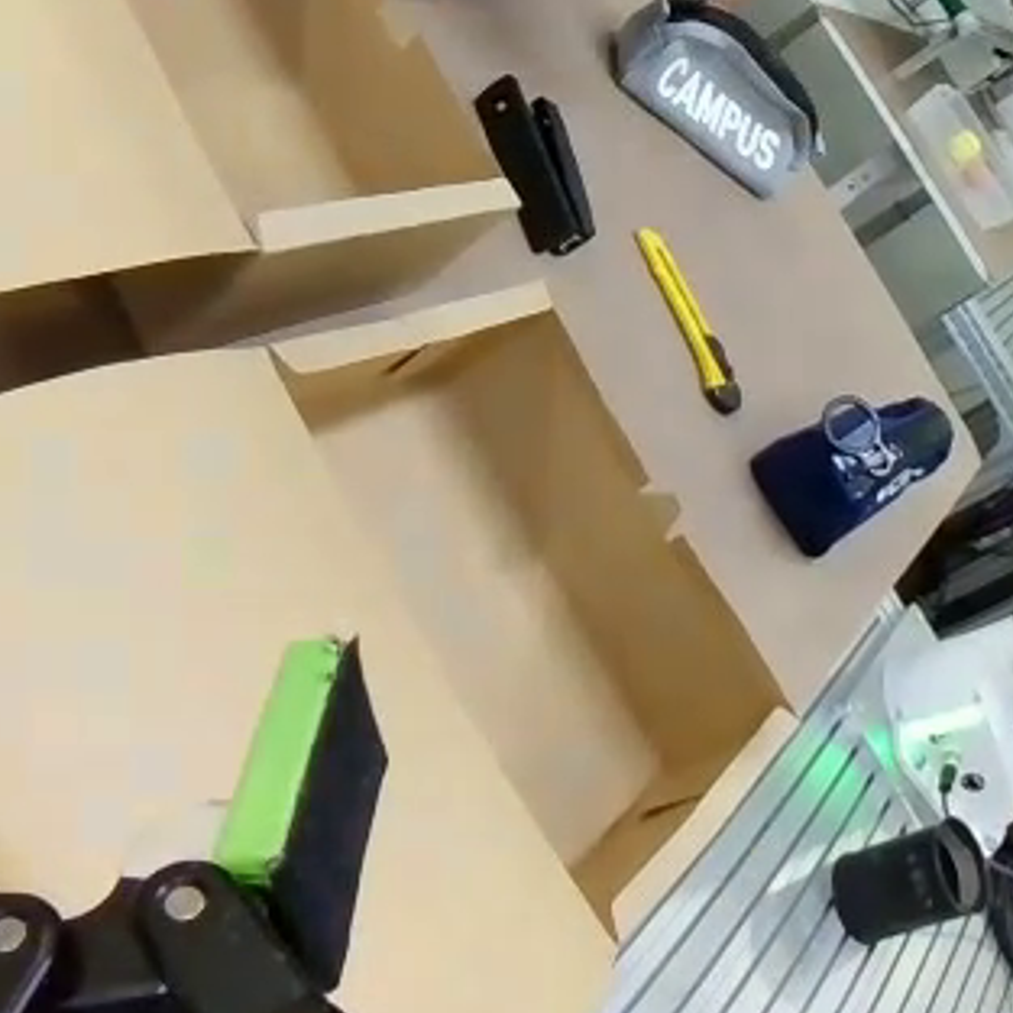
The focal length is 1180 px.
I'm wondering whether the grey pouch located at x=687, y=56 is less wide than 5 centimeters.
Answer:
no
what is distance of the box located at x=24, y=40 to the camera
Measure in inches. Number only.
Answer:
14.3
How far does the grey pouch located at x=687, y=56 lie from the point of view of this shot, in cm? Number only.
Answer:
96.0
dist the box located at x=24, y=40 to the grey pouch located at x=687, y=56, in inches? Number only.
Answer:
26.1
